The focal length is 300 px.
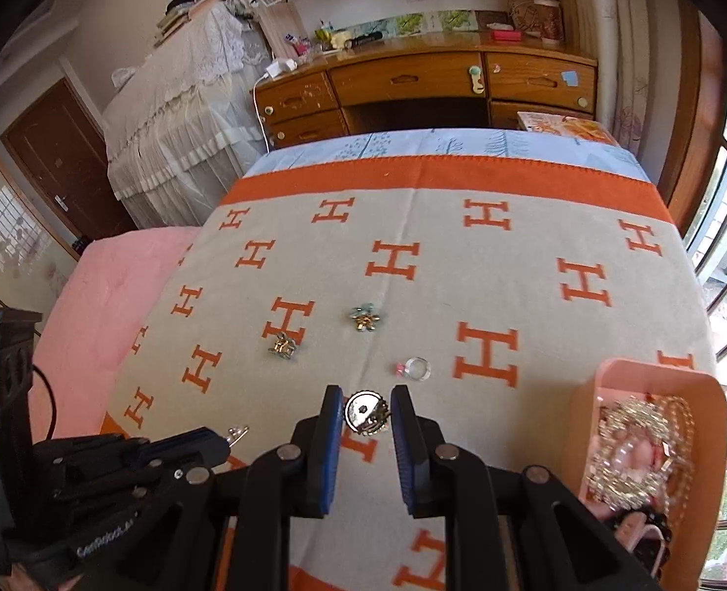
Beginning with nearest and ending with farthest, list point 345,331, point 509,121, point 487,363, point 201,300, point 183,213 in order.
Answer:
point 487,363 → point 345,331 → point 201,300 → point 509,121 → point 183,213

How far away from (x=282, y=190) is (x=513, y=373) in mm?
380

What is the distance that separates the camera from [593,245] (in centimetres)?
21.8

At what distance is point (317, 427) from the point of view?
90 mm

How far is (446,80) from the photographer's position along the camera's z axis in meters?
0.70

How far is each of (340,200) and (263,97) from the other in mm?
914

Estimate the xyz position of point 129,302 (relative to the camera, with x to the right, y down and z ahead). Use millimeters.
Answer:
(-646, 7, 650)

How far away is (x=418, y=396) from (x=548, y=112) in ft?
2.98

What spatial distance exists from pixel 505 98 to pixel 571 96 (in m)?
0.20

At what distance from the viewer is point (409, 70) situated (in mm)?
712

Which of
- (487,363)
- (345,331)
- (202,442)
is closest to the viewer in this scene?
(202,442)

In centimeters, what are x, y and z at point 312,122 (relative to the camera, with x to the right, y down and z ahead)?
(-18.8, -64.4, 97.7)

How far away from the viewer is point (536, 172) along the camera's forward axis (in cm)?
29.2

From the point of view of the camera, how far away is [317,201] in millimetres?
366

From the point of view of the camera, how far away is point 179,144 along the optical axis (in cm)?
109.3

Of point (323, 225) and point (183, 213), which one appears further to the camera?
point (183, 213)

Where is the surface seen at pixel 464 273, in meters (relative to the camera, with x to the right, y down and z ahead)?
(0.084, -0.019, 0.242)

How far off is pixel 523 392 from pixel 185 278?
0.41 meters

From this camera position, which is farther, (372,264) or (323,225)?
(323,225)

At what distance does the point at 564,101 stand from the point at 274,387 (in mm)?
976

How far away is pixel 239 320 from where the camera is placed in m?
0.29

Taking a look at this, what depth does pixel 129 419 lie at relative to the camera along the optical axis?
0.847 feet

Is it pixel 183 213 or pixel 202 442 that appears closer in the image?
pixel 202 442
